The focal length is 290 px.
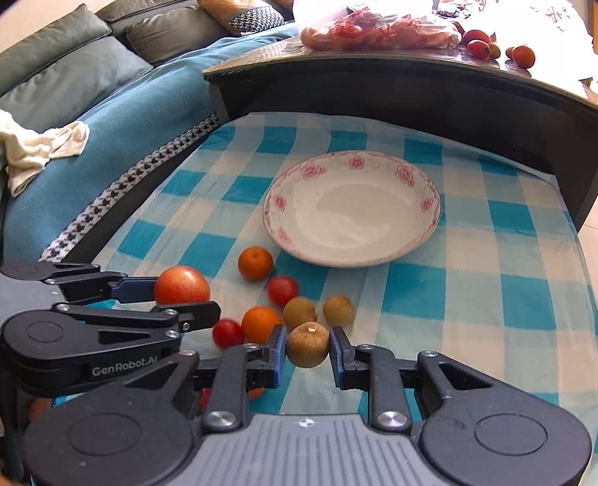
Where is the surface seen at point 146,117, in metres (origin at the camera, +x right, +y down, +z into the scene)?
(-0.246, -0.207, 0.395)

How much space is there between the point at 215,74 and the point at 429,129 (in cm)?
33.9

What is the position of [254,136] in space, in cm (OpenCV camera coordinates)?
(-7.5, -18.0, 46.6)

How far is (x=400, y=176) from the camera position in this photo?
12.84 inches

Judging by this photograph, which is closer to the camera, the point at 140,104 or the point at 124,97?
the point at 140,104

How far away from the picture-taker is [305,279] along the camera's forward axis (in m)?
0.28

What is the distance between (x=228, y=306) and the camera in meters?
0.27

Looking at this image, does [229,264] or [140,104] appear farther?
[140,104]

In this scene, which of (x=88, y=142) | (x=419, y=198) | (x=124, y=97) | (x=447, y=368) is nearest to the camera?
(x=447, y=368)

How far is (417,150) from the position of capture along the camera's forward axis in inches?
15.06

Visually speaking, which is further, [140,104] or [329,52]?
[140,104]

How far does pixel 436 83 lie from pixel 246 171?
294 mm

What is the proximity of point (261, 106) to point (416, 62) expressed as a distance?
10.20 inches

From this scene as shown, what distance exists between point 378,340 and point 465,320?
0.258ft

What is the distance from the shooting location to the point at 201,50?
692mm

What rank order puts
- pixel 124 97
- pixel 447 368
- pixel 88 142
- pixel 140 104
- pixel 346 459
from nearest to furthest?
pixel 346 459 → pixel 447 368 → pixel 88 142 → pixel 140 104 → pixel 124 97

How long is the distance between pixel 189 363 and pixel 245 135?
453 mm

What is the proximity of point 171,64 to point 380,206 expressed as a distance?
59.0 centimetres

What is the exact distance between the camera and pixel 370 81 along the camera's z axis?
1.136ft

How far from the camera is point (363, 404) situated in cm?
18.8

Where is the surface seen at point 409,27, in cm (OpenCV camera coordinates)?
(14.4, -29.4, 29.1)

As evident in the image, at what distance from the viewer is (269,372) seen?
0.304ft

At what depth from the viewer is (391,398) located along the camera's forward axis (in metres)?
0.06
